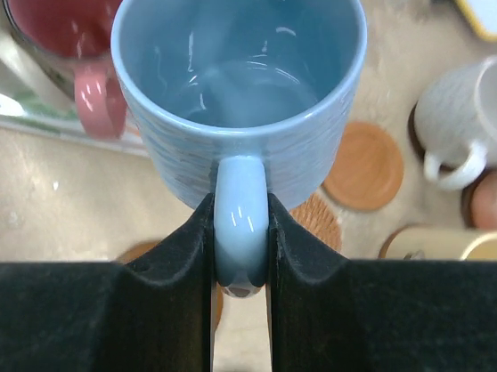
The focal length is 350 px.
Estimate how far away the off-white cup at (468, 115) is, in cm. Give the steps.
True span ≈ 10.4 cm
Edges: (468, 65), (468, 183)
Span in the image = 183 - 65 = 118 px
Distance = focal length * true span / span in the image = 350 * 10.4 / 118 = 30.8 cm
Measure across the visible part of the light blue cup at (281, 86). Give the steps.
True span ≈ 9.2 cm
Edges: (151, 158), (365, 41)
Span in the image = sqrt((365 - 151)^2 + (158 - 41)^2) = 244 px
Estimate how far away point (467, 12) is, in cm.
36.7
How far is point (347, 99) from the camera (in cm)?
11.7
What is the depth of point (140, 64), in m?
0.14
